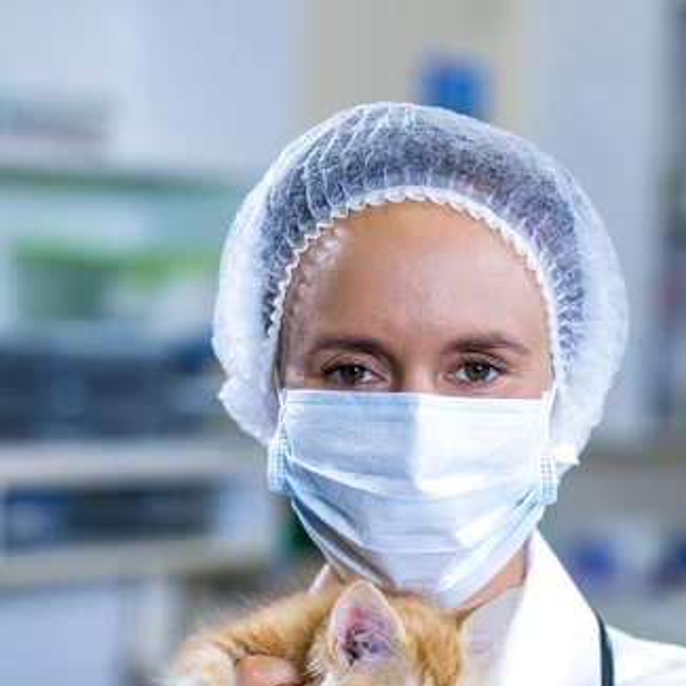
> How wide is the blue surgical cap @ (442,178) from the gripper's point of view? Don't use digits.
One hundred ninety-two millimetres
